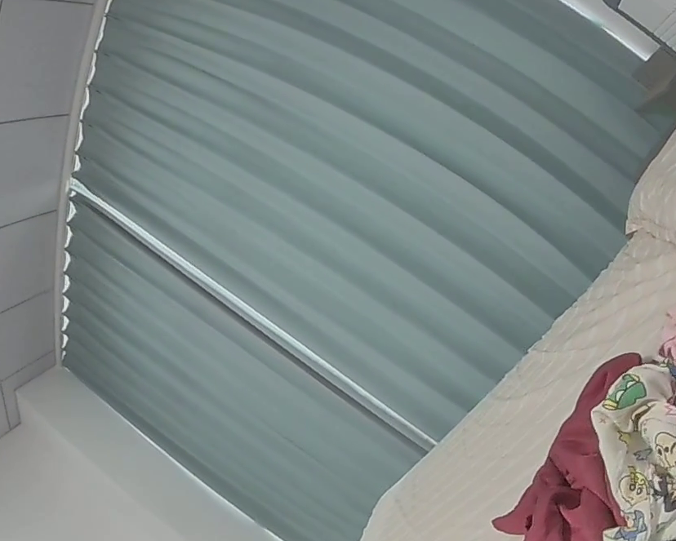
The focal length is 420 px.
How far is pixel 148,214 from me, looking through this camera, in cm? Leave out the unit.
228.0
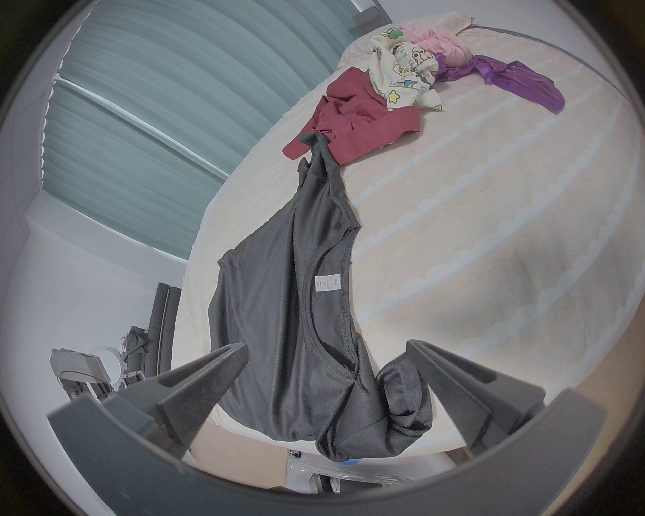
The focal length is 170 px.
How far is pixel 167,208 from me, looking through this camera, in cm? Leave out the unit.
151.2
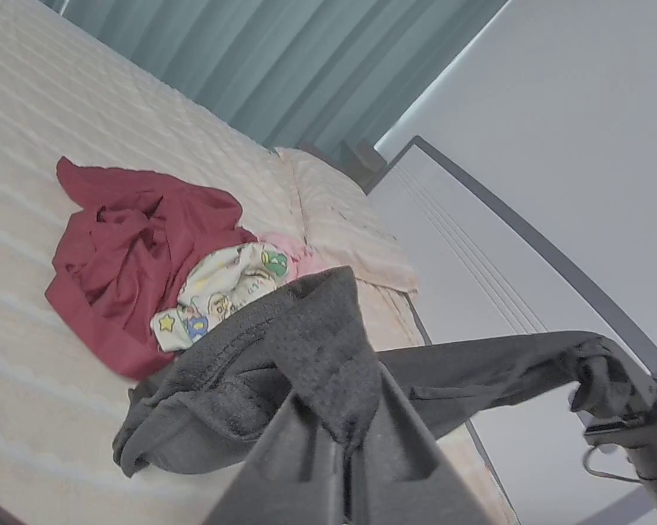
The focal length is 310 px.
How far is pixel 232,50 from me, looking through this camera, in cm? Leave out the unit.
118.2
